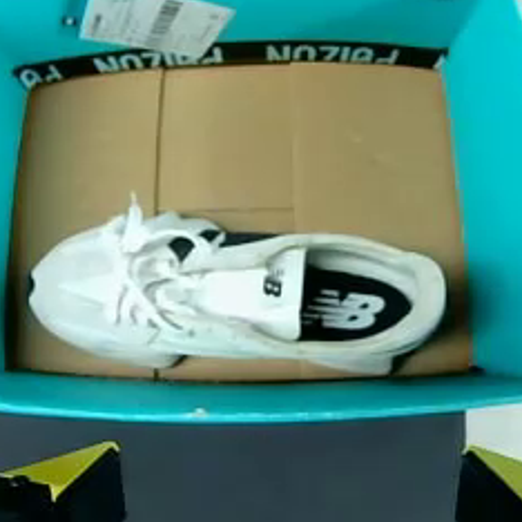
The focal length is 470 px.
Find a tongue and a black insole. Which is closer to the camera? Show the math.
Tongue: pixel (262, 295), depth: about 26.3 cm
Black insole: pixel (346, 306), depth: about 32.1 cm
Compare the depths: 26.3 < 32.1
Closer to the camera: tongue
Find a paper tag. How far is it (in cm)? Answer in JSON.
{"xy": [134, 16], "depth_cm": 30.5}
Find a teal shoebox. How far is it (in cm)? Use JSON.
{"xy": [302, 1], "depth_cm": 30.3}
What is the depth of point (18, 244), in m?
0.362
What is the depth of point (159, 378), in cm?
35.3
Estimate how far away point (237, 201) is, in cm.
37.6
